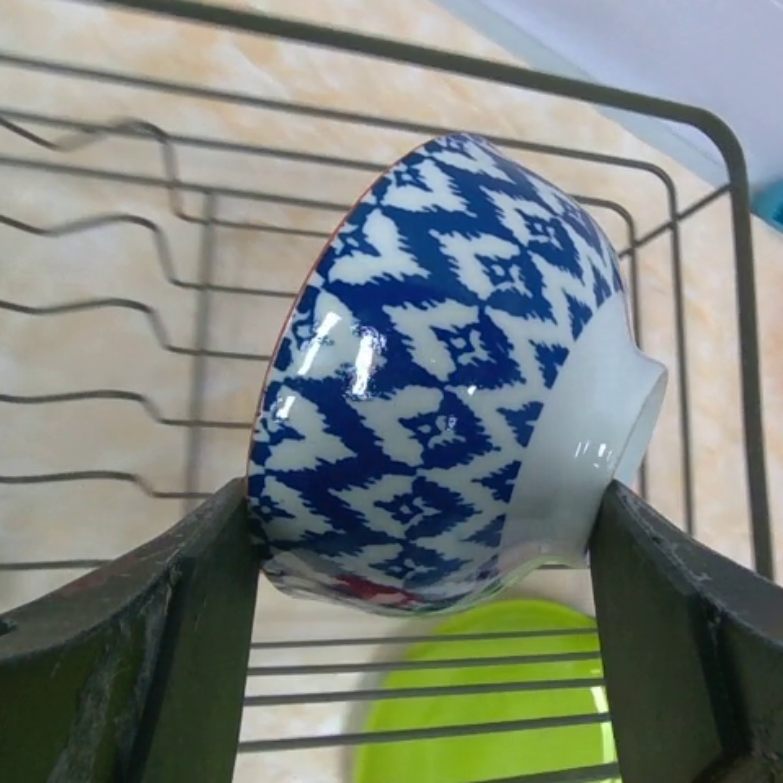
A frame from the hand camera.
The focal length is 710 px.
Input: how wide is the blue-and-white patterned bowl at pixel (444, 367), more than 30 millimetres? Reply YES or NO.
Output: YES.
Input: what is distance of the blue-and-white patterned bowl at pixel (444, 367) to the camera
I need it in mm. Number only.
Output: 113
